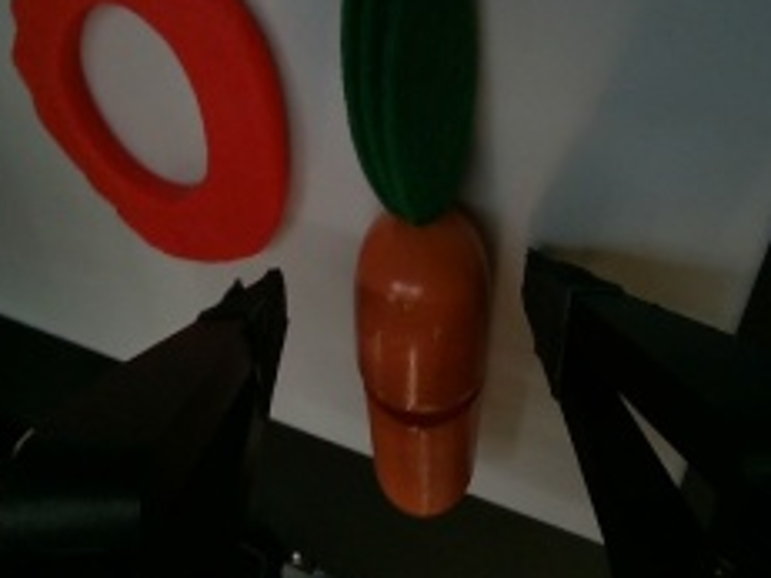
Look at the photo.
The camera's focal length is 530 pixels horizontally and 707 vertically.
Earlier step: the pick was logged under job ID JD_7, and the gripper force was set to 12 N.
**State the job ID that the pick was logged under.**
The pick was logged under job ID JD_7.

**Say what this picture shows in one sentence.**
A dimly lit view from above shows an orange toy carrot with a green top between two black gripper fingers, with a red ring-shaped object nearby.

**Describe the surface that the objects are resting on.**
The objects are on a plain, pale surface with a dark area beyond its edge.

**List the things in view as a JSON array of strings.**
["orange toy carrot", "dark green ridged piece", "red ring-shaped object", "black gripper fingers", "pale surface"]

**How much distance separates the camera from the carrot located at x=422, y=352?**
13.7 centimeters

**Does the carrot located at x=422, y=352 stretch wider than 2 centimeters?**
yes

